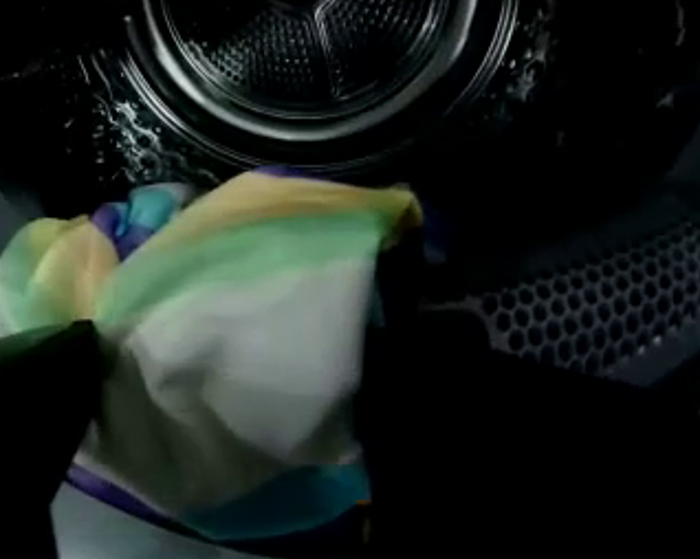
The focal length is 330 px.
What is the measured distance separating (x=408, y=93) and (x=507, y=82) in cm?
13.3

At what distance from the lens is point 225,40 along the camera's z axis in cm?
36.1

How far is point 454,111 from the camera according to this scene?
0.43 m

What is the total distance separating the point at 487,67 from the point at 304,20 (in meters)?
0.26

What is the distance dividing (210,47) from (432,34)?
0.31 metres

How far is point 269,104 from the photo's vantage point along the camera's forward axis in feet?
1.38

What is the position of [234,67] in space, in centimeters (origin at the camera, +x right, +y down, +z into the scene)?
(-14.7, -29.7, 38.5)

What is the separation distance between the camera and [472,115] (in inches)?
16.89

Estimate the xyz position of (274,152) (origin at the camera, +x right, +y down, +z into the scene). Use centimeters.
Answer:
(-10.2, -17.8, 44.6)

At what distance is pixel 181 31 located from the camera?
333 mm

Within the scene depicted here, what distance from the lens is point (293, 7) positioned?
35.3cm

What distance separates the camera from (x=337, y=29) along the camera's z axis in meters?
0.38

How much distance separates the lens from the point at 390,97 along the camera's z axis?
432mm

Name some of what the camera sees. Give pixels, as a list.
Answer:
- crumpled pastel-striped cloth [216, 300]
